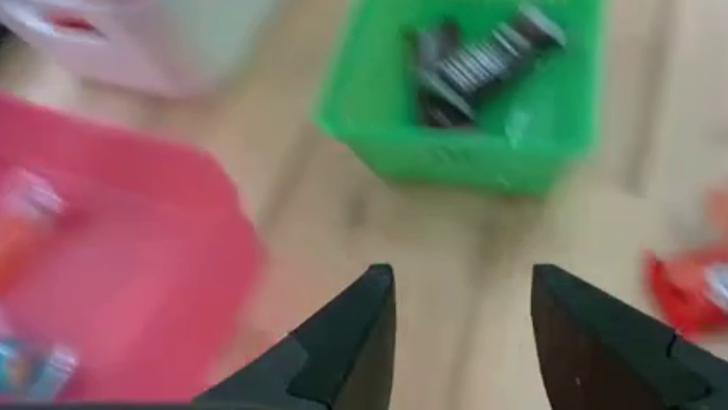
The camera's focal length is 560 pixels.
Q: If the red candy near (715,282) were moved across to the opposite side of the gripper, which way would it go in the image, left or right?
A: left
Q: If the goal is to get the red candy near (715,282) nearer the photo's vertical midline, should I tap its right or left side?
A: right
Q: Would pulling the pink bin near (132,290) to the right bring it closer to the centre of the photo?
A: yes
